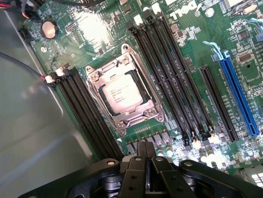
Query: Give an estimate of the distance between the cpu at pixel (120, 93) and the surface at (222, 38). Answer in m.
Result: 0.126 meters
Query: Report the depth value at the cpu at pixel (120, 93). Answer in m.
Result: 0.208 meters
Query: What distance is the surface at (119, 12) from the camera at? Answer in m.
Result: 0.190 meters
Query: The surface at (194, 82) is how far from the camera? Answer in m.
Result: 0.188 meters
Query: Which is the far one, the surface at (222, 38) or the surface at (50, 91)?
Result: the surface at (50, 91)
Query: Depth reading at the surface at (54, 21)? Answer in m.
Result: 0.214 meters
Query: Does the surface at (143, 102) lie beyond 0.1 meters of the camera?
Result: yes
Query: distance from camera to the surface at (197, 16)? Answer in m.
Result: 0.170 meters
